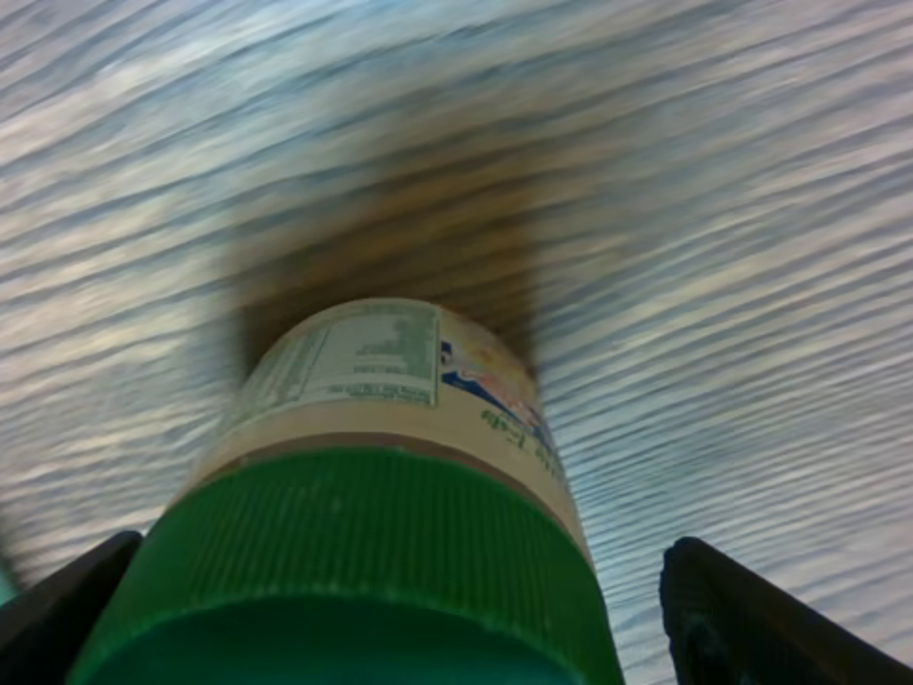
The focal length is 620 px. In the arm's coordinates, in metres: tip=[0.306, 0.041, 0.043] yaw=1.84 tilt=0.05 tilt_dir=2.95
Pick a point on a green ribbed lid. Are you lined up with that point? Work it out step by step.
Green ribbed lid: pixel (350, 564)
Spot straight below the gripper: (420, 407)
Gap right in the picture ≈ -0.009 m
Gap up in the picture ≈ 0.021 m, after correcting for the viewing angle (in raw pixels, the point is below the landing spot)
Picture right, in the arm's axes = (cos(yaw), sin(yaw)) = (cos(1.84), sin(1.84)) = (-0.266, 0.964)
Picture up, in the arm's axes = (-sin(yaw), cos(yaw)) = (-0.964, -0.266)
Move = gap right × picture right + gap up × picture up = -0.009 × (-0.266, 0.964) + 0.021 × (-0.964, -0.266) = (-0.018, -0.014) m
New position = tip + move = (0.306, 0.041) + (-0.018, -0.014) = (0.288, 0.027) m
Distance to move = √((-0.018)² + (-0.014)²) = 0.023 m
Lined up (within 0.02 m)? 0.023 ≥ 0.02, so no
